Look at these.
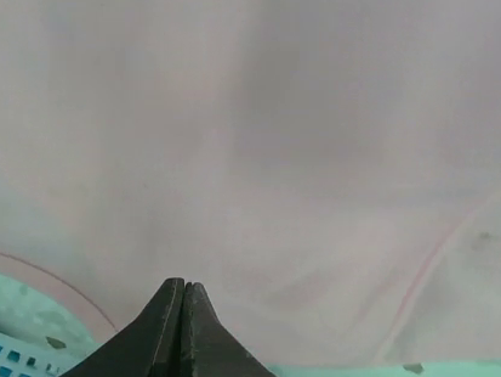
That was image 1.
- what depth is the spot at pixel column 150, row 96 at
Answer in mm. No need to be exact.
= 180
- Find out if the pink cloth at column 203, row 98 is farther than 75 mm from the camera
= Yes.
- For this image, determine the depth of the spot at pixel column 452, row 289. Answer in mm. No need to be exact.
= 226
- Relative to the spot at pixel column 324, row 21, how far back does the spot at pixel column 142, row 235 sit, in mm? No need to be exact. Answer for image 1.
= 51
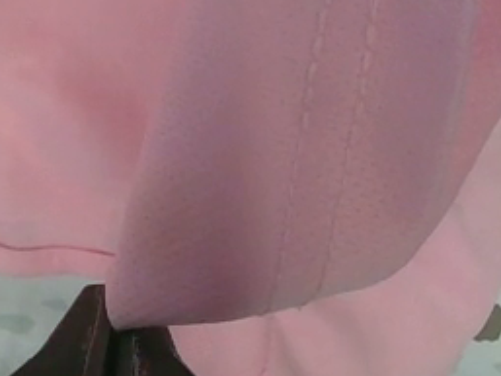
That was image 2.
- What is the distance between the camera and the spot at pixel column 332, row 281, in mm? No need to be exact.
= 137
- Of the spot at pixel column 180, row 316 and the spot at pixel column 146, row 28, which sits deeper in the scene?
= spot at pixel column 146, row 28
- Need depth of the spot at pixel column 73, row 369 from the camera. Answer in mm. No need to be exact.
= 98
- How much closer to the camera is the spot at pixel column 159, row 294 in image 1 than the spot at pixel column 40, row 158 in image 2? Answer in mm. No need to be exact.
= 99
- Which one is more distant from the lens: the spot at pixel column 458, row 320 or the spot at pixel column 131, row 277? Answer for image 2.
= spot at pixel column 458, row 320
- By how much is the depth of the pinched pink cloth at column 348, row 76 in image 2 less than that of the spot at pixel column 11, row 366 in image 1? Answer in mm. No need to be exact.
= 102
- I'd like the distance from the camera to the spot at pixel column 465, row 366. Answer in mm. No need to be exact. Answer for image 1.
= 255
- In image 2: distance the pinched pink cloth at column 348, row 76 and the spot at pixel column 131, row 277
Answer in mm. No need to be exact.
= 47
